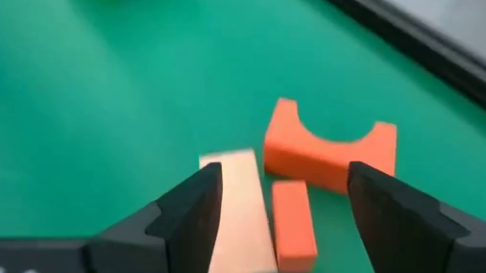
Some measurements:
Using the camera on the wrist, should the hand be nudged up or down to point right at the small red bar at pixel x=293, y=225?
Down
How far must you still advance to be level with the cream bar at pixel x=237, y=215?
23 millimetres
What depth does the camera see the small red bar at pixel x=293, y=225 at?
130 millimetres
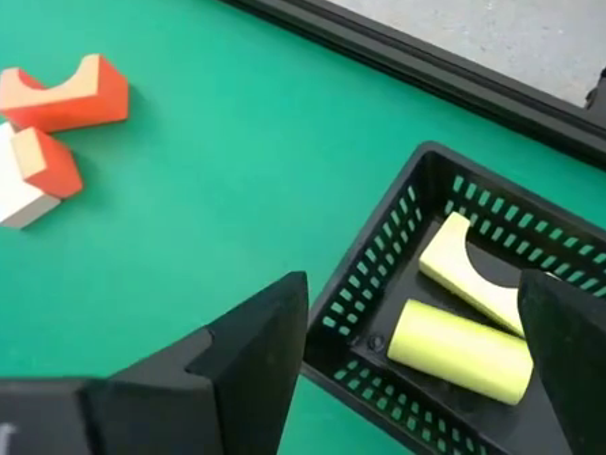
How far must you still advance to be level with the black tray at pixel x=381, y=285?
101 millimetres
